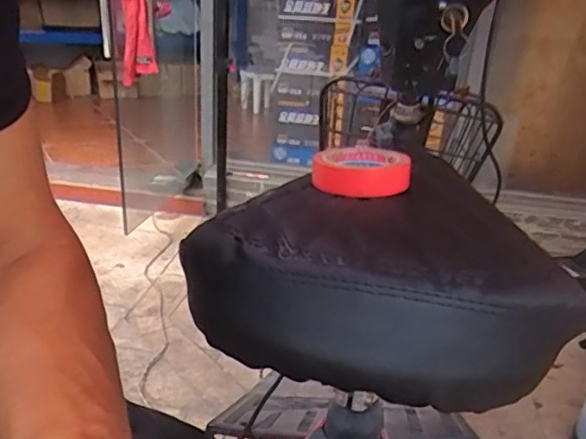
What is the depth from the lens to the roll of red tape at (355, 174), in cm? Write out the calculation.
Edges: (311, 166), (410, 176)
Real span across the line of sight ~ 5.8 cm
Span in pixels = sqrt((410 - 311)**2 + (176 - 166)**2) = 100 px
Focal length ~ 570 px
Depth = focal length * real span / span in pixels = 570 * 5.8 / 100 = 33.1 cm
